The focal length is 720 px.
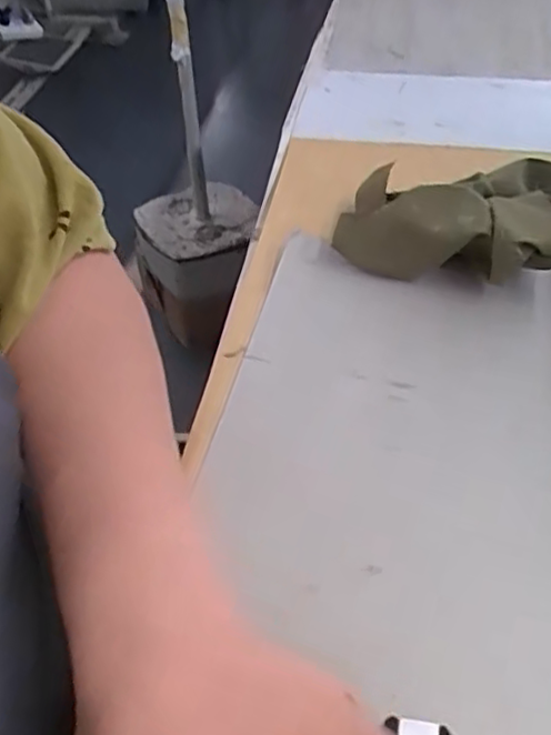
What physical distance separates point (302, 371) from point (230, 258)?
0.956 meters

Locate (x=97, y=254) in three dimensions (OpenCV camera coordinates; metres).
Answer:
(-0.084, -0.053, 0.345)

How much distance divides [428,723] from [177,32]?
3.643 feet

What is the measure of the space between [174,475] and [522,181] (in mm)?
312

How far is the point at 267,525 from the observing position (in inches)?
13.21

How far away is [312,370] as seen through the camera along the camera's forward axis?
1.374 feet

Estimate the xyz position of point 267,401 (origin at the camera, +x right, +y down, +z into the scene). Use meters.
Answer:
(-0.005, 0.019, 0.409)

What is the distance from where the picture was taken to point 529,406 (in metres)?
0.398

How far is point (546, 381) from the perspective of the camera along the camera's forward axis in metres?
0.413

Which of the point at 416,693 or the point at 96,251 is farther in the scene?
the point at 96,251

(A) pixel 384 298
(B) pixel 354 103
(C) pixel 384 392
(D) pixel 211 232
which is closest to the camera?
(C) pixel 384 392

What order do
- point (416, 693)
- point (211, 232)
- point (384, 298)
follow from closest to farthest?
point (416, 693)
point (384, 298)
point (211, 232)

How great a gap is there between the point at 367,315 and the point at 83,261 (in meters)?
0.179

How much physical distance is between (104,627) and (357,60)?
1.932ft

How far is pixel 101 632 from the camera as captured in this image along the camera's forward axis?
0.235 meters

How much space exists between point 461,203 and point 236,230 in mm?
944

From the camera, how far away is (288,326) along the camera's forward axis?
17.47 inches

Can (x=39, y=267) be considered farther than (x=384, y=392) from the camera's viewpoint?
No

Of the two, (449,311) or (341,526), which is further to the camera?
(449,311)

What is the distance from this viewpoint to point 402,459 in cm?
38.4

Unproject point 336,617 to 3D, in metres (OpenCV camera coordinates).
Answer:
(0.026, 0.109, 0.313)

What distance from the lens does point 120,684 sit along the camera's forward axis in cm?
22.7

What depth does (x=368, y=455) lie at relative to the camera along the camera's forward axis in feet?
1.265
